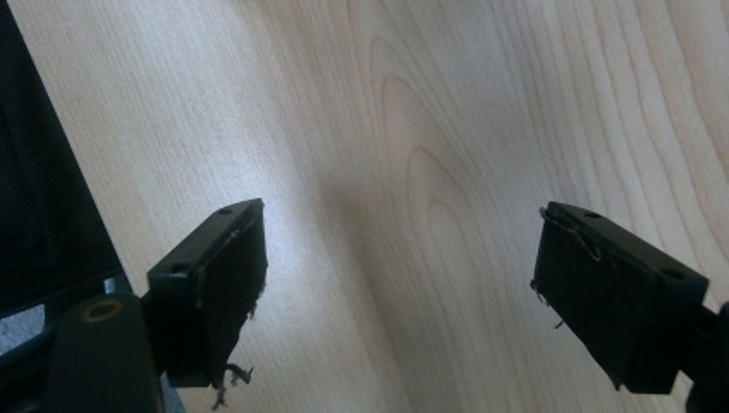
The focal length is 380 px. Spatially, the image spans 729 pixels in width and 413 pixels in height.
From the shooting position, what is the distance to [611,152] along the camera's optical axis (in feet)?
0.489

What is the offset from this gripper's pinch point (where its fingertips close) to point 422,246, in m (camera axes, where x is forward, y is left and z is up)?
(0.039, -0.015, -0.010)

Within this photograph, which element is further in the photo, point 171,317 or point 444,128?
point 444,128

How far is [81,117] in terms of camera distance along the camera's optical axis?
0.144 meters

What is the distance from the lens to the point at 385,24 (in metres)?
0.144

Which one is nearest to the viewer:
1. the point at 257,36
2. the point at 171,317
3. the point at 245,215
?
the point at 171,317

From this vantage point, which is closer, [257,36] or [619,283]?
[619,283]

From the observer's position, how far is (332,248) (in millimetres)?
150

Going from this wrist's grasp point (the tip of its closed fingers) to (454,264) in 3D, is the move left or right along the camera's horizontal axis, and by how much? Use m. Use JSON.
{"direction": "right", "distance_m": 0.028}

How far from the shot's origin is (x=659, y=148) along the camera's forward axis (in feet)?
0.489

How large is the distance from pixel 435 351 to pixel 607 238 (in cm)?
9.6

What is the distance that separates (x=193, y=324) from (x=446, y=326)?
11.2cm

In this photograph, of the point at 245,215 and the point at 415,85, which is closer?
the point at 245,215

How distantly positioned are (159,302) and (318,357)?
10.2cm

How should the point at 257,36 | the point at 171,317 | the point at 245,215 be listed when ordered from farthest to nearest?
the point at 257,36 → the point at 245,215 → the point at 171,317

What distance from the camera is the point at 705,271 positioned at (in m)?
0.154

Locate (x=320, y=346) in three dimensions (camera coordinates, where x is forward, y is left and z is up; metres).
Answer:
(0.154, 0.018, -0.058)

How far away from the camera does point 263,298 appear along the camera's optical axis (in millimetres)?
151

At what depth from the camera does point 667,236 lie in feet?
0.500

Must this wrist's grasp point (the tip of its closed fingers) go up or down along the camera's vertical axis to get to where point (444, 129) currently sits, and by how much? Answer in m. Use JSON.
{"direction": "up", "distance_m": 0.037}

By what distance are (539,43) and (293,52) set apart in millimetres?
96

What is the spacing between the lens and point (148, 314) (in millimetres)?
65

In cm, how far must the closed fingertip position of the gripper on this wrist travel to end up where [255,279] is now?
4.2

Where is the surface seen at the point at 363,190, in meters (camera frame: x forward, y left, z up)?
(0.149, 0.000, 0.006)

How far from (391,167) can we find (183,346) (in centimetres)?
10.0

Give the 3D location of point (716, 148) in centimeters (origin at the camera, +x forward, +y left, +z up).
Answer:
(14.9, -14.2, 2.3)

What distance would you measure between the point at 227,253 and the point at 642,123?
16.2 cm
